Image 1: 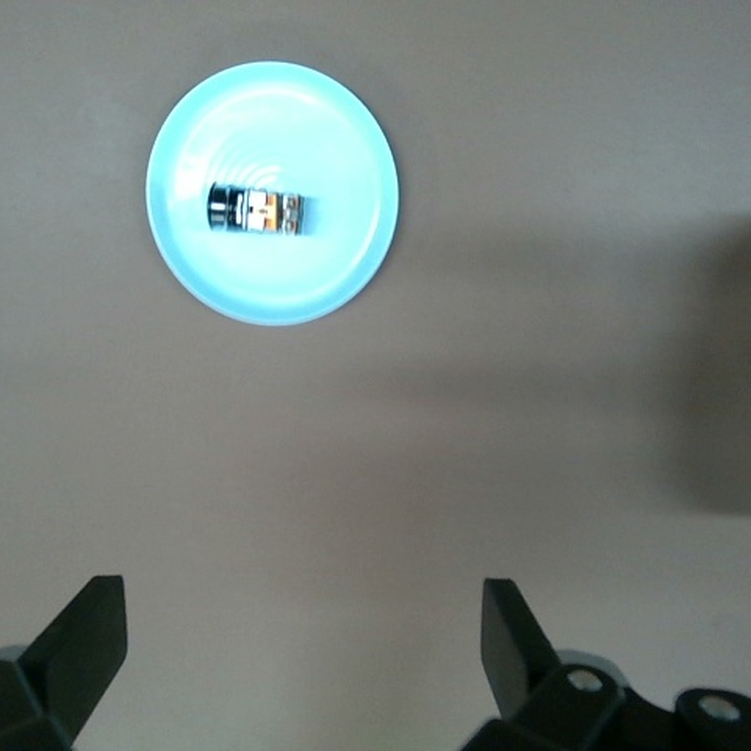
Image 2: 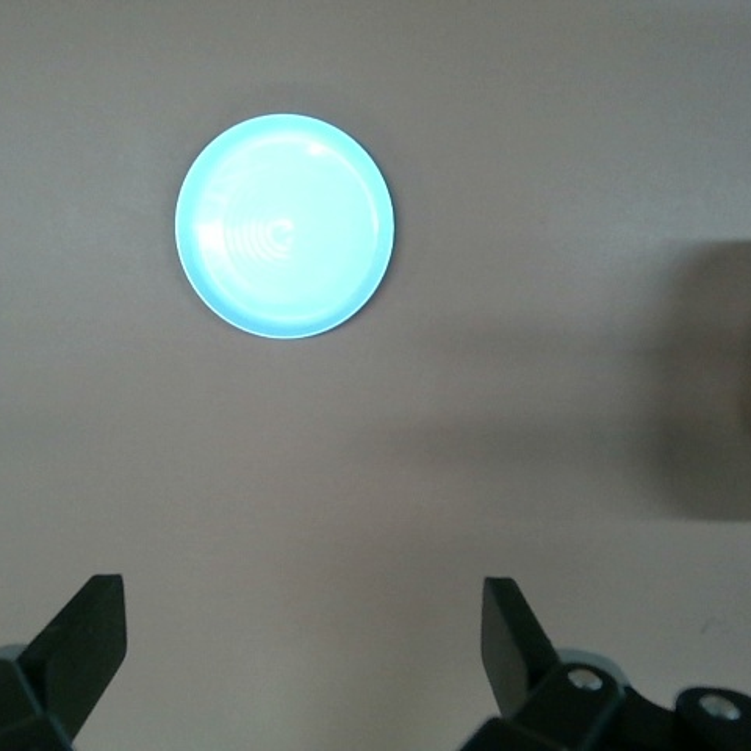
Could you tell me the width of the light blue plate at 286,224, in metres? Looks like 0.186 metres.
